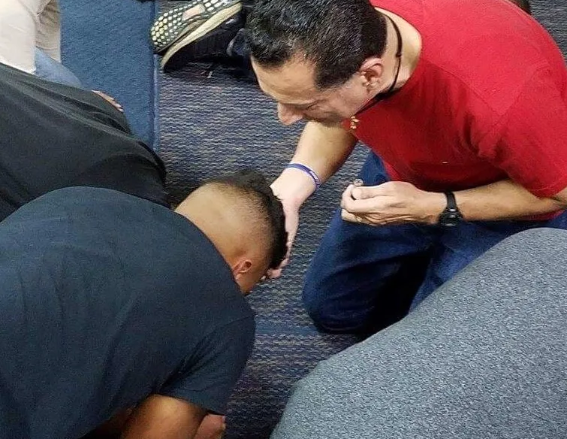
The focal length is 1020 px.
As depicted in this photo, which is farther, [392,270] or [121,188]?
[392,270]

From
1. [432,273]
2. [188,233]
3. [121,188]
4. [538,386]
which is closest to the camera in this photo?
[538,386]

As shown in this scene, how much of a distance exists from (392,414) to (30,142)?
77 centimetres

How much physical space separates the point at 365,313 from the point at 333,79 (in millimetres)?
726

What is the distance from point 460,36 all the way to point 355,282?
1.97 ft

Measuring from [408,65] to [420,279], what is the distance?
618 mm

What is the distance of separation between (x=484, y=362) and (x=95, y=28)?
2.27 meters

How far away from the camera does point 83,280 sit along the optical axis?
1.22 m

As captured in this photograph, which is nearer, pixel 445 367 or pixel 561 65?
pixel 445 367

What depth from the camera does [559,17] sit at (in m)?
3.54

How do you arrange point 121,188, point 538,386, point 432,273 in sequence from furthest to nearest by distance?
point 432,273, point 121,188, point 538,386

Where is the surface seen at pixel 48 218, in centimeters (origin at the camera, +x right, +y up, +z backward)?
(-30, 0, -129)

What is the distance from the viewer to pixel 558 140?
1.63 meters

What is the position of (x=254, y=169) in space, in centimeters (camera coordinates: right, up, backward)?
(-7, 12, -255)

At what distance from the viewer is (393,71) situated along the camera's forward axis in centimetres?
160

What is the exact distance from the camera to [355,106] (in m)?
1.57

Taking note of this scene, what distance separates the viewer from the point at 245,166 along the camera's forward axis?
2.60 meters

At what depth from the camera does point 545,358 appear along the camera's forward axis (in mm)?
1120

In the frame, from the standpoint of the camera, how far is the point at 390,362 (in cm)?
117

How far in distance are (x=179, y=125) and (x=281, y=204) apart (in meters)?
1.16

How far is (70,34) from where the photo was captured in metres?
3.05

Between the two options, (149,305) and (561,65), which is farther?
(561,65)

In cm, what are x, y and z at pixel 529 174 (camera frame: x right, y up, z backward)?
(39, 7, -165)
